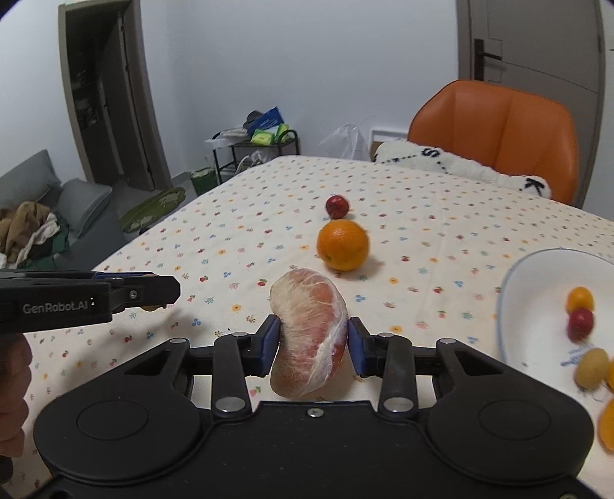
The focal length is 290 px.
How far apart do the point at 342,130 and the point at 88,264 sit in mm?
1551

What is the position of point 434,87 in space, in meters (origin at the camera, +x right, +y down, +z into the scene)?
(0.647, -0.906, 1.277)

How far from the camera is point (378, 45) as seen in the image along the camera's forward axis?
127.0 centimetres

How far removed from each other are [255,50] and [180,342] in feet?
6.88

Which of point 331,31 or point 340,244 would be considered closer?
point 340,244

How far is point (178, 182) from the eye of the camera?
253.0 cm

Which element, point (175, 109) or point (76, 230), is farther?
point (175, 109)

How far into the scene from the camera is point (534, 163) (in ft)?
1.67

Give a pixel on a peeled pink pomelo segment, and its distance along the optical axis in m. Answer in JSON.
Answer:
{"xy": [309, 329], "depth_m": 0.125}

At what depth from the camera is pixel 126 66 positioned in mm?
1790

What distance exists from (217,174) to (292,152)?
0.62 m

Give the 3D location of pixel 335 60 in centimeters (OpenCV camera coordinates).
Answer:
(11.6, -115.1, 142.6)

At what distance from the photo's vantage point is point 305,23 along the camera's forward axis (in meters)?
1.34

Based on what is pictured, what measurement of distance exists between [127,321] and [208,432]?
210 mm

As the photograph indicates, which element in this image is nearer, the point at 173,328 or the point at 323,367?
the point at 323,367

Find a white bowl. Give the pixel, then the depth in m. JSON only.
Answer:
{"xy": [537, 291], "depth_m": 0.166}

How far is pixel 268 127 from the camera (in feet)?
5.79

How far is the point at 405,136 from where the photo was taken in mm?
1498

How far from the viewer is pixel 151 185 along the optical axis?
2.53 m

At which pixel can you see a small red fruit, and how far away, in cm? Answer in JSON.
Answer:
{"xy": [337, 206], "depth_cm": 30.0}
